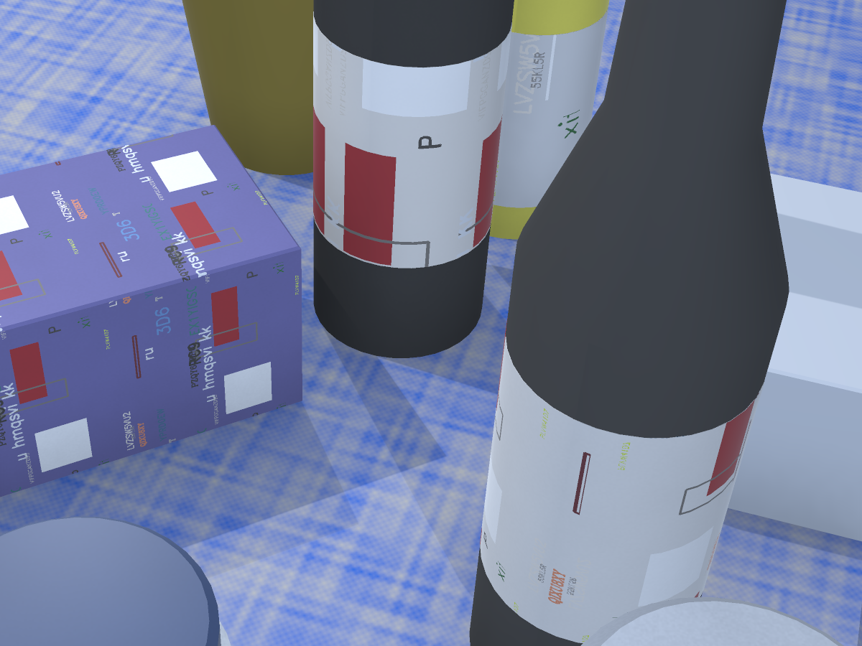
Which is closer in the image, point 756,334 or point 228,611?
point 756,334

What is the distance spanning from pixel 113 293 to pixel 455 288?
120 mm

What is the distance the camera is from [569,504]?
0.329 meters

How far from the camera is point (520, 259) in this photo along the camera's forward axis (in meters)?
0.312

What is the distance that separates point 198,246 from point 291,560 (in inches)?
3.79

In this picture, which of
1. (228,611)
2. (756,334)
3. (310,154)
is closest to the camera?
(756,334)

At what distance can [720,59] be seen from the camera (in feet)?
0.867

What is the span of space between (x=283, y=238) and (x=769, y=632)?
214 millimetres

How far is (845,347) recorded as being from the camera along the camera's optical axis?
417mm

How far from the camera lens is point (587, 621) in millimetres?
354

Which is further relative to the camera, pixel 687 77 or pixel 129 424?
pixel 129 424

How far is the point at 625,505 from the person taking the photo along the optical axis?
1.064ft

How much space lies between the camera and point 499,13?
0.417 meters

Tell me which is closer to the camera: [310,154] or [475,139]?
[475,139]

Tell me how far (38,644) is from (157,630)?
0.90 inches

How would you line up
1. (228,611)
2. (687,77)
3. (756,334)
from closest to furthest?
(687,77) → (756,334) → (228,611)

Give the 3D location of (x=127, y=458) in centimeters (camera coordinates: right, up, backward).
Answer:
(-9.5, -4.2, -45.1)

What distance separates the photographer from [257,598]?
413 mm

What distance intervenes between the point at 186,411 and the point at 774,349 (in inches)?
7.06

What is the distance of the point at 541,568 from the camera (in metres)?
0.348

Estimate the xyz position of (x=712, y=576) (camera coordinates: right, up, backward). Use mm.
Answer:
(84, -75, -428)

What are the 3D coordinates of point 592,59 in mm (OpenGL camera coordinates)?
(56, 92, -503)

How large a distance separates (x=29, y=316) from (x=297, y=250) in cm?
8.0
